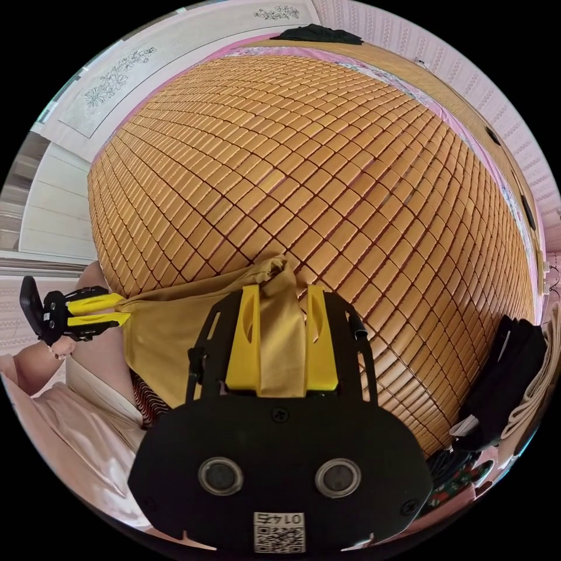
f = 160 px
**Please tell me the depth of point x=162, y=260 as seen from the camera. Report lengths in centimetres. No need to be exact.**
~23 centimeters.

**Give me the range from the camera to point x=204, y=225. Report lengths in centimetres. No need to be exact.**
~22 centimeters.

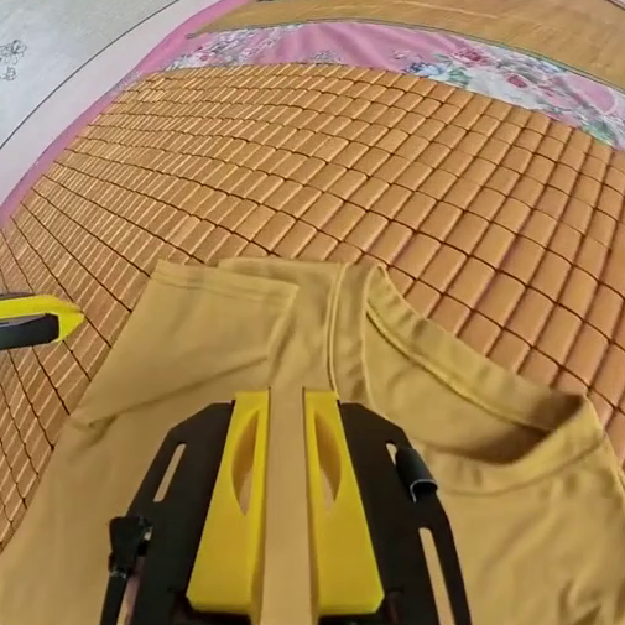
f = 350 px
**Please tell me the depth of point x=542, y=188 as seen from the camera. Report lengths in centimetres. No need to be exact.**
~34 centimeters.

**Give me the range from the camera to point x=490, y=218. Report lengths in centimetres. No need to be exact.**
~33 centimeters.

